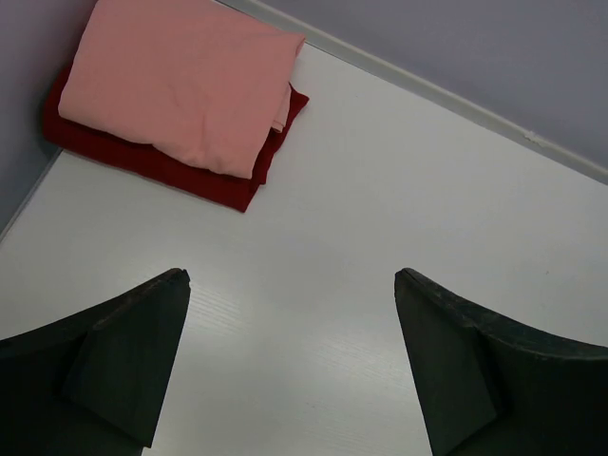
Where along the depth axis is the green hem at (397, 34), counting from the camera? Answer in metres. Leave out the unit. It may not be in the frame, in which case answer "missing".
missing
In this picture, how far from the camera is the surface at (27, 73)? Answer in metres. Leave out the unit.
0.359
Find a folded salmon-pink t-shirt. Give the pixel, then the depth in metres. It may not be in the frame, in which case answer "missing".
(180, 81), 0.402m
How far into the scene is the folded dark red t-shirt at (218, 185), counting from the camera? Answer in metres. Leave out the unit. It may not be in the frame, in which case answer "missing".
0.427
